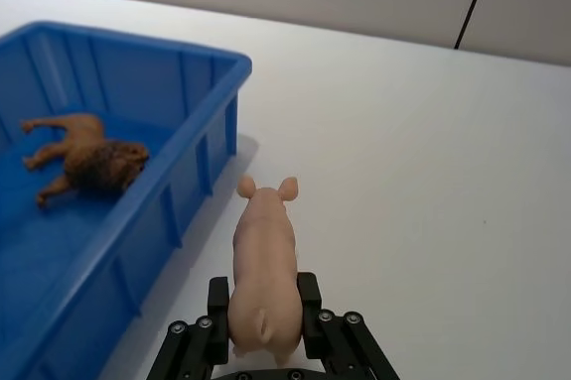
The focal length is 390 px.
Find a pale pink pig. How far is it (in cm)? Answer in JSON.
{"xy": [263, 259], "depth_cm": 16.0}
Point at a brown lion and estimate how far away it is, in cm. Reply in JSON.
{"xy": [85, 159], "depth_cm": 24.5}
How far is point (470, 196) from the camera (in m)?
0.280
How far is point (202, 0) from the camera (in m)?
0.528
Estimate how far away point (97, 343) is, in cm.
16.8
